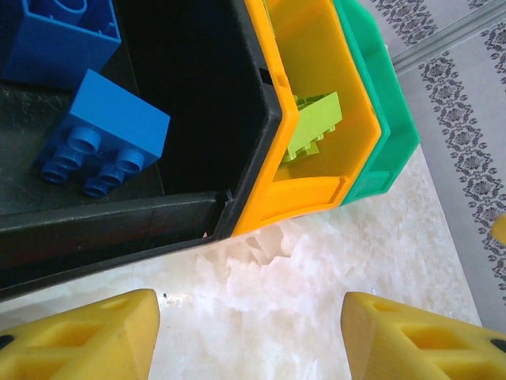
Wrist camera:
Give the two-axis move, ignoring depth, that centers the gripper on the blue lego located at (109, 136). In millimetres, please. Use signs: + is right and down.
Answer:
(-48, -43)
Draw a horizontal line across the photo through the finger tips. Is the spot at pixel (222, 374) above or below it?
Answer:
below
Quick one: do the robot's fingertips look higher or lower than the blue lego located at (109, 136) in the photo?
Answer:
lower
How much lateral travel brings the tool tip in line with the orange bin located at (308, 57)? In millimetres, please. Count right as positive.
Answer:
44
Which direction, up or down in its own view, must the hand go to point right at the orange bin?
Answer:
up
